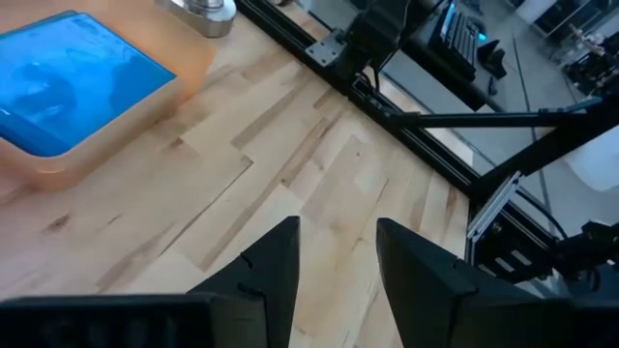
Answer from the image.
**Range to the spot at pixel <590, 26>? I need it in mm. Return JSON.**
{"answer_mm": 4307}

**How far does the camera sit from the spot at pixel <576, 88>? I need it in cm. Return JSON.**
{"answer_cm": 443.0}

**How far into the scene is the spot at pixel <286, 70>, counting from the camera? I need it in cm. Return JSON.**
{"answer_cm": 57.5}

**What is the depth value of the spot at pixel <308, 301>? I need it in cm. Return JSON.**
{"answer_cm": 34.8}

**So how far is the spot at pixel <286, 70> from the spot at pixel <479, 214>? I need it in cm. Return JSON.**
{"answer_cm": 44.2}

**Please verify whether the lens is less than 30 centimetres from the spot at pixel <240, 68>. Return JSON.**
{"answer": false}

